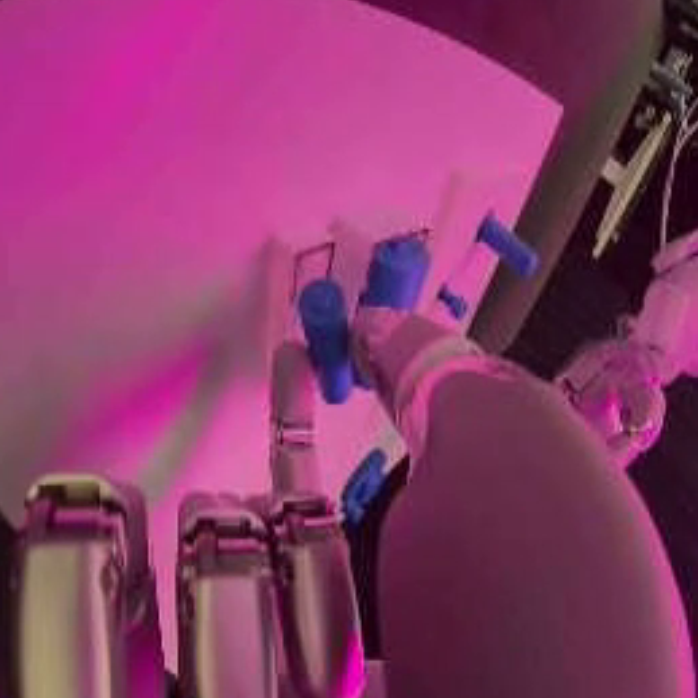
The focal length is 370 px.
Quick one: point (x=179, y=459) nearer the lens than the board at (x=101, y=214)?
no

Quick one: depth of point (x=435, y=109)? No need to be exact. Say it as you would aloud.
sixteen centimetres

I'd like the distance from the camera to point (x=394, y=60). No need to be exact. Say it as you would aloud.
thirteen centimetres

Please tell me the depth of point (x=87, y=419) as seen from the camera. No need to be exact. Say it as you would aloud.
ten centimetres

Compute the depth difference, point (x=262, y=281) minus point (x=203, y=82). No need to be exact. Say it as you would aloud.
five centimetres

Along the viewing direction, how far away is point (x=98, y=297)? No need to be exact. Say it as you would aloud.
nine centimetres

